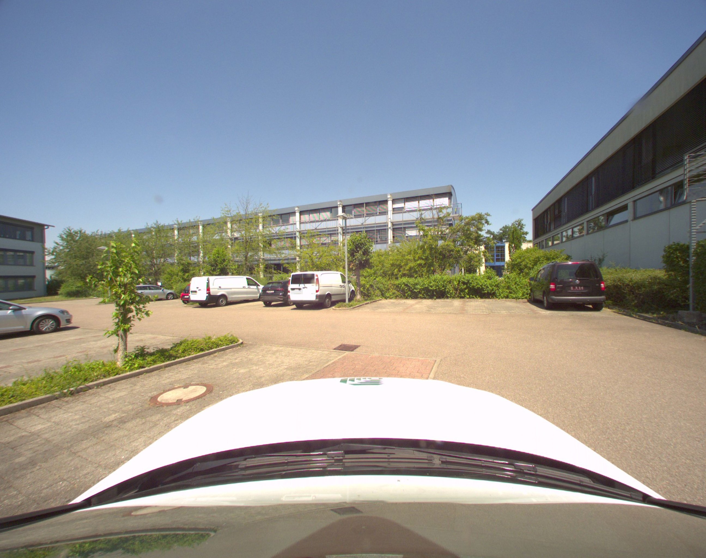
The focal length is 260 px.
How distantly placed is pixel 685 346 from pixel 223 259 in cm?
2141

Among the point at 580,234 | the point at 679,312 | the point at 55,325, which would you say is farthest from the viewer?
the point at 580,234

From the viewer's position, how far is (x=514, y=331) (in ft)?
22.3

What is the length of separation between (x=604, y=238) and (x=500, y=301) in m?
9.26

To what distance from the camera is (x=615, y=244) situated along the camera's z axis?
49.4 ft

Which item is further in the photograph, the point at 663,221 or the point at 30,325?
the point at 663,221

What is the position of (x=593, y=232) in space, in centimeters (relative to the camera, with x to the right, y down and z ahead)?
(1581, -299, 1770)

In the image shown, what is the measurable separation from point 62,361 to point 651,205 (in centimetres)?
2279

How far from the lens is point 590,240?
717 inches

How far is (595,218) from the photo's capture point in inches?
721

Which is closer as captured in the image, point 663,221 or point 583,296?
point 583,296

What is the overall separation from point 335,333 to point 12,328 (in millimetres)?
10834

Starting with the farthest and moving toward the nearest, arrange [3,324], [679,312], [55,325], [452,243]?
[452,243] → [55,325] → [3,324] → [679,312]

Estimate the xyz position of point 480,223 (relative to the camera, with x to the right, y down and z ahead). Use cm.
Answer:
(794, -342, 1710)

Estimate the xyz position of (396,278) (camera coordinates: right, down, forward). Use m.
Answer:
(2.61, 0.04, 17.87)

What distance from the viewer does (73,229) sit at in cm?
3157

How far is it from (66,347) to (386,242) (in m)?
25.0

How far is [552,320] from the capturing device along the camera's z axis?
8031 mm

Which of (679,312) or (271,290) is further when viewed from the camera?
(271,290)

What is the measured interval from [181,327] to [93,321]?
645 centimetres

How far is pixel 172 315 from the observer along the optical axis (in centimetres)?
1306

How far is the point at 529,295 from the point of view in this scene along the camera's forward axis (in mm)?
13625

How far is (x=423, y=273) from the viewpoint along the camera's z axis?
16910 millimetres
